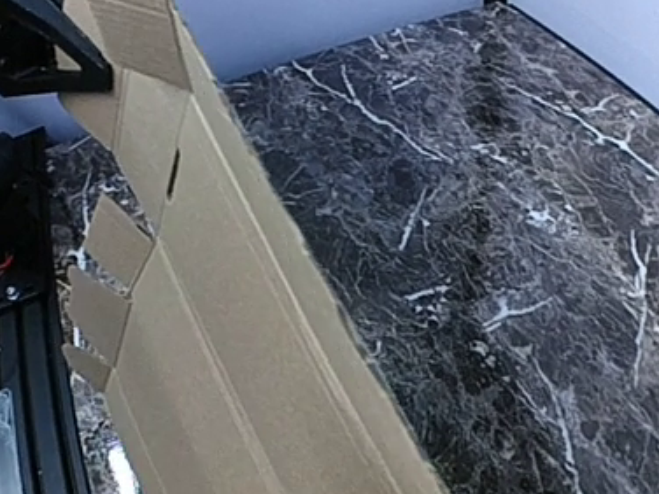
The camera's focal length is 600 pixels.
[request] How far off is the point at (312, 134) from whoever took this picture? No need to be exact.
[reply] 67cm
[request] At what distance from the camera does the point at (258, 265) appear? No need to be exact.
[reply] 20cm
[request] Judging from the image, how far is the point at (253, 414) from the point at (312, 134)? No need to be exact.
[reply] 48cm
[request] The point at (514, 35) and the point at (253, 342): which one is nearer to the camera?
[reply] the point at (253, 342)
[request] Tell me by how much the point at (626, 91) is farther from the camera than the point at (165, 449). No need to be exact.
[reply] 37cm
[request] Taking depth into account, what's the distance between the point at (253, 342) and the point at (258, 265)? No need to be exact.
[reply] 3cm
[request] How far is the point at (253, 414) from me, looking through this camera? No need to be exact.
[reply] 23cm
